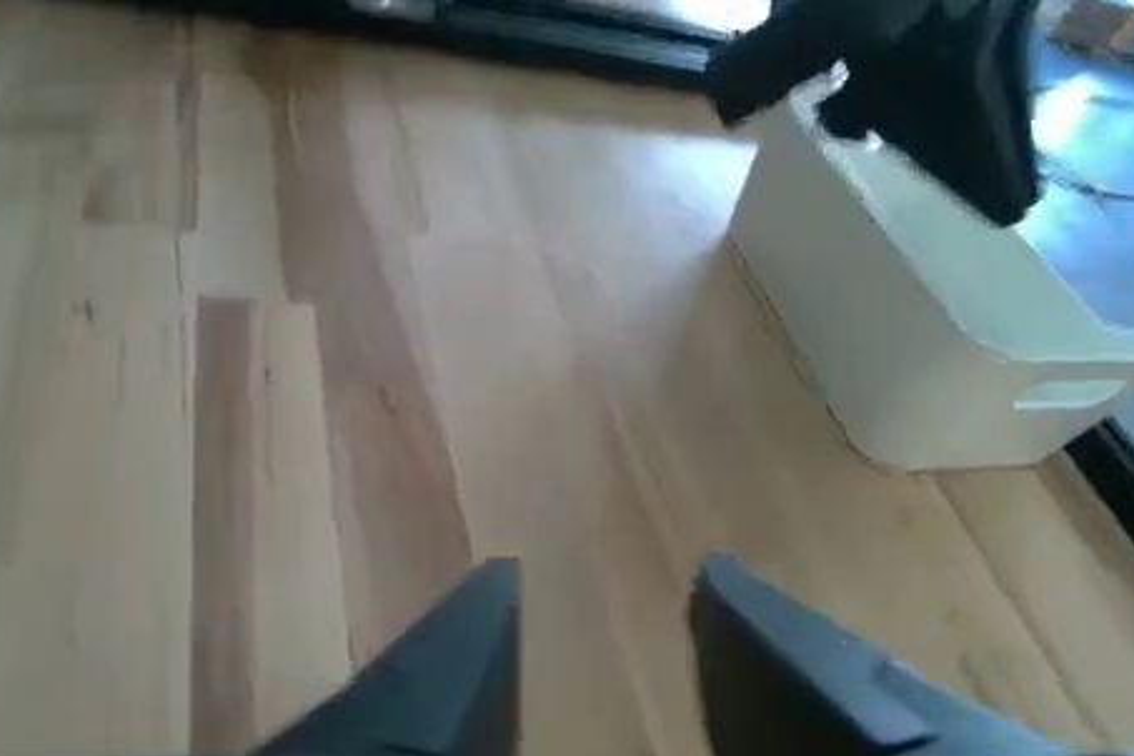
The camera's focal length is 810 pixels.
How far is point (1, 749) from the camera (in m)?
0.200
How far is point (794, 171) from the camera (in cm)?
38.9
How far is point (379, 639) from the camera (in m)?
0.246
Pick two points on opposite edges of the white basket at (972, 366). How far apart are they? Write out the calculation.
True span: about 19.6 cm
Edges: (736, 215), (1086, 430)
Span in pixels = sqrt((1086 - 736)^2 + (430 - 215)^2) = 411 px
